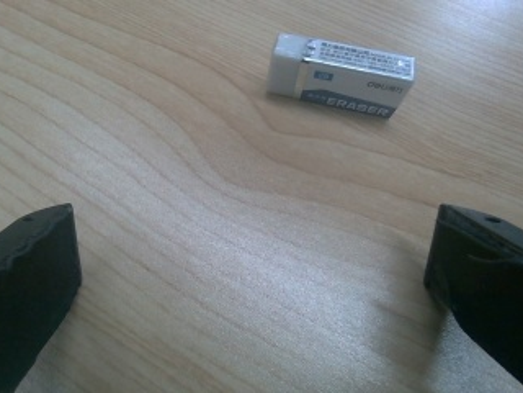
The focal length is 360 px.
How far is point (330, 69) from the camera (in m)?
0.11
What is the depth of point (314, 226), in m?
0.10
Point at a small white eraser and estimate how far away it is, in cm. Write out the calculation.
Pixel: (339, 77)
Edges: (270, 62), (409, 90)
Size in pixels = sqrt((409 - 270)**2 + (90 - 62)**2) = 142 px
True size ~ 4.3 cm
Depth = focal length * true size / size in pixels = 360 * 4.3 / 142 = 10.9 cm
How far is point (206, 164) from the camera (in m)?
0.11
